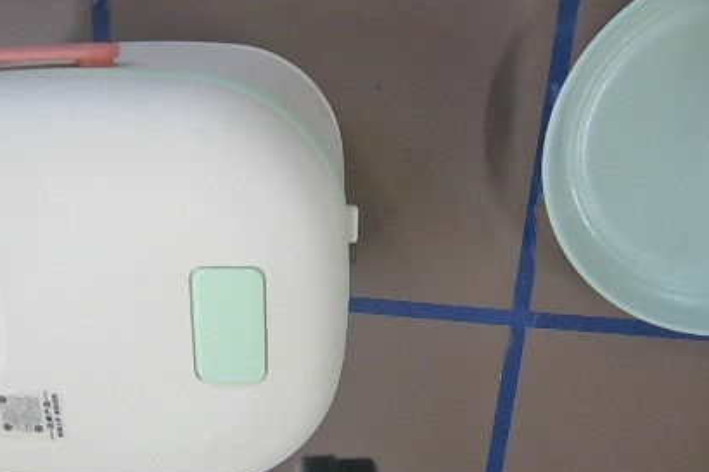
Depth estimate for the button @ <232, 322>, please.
Close to 27.5 centimeters.
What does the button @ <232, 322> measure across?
About 2.5 centimeters across.
